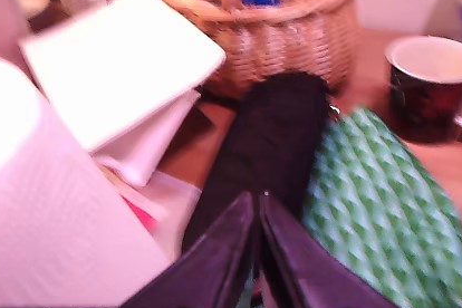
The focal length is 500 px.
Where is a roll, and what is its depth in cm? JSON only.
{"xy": [6, 217], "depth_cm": 16.5}
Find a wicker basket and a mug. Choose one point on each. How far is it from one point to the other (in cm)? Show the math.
Wicker basket: at (308, 32), depth ≈ 48.3 cm
Mug: at (436, 71), depth ≈ 48.1 cm
Difference in the image plane ≈ 12.7 cm
Depth difference = 48.3 - 48.1 = 0.2 cm
Distance = √(difference in the image plane² + depth difference²) = √(12.7² + 0.2²) = 12.7 cm
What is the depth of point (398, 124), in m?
0.492
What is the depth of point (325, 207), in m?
0.388
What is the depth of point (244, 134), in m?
0.421
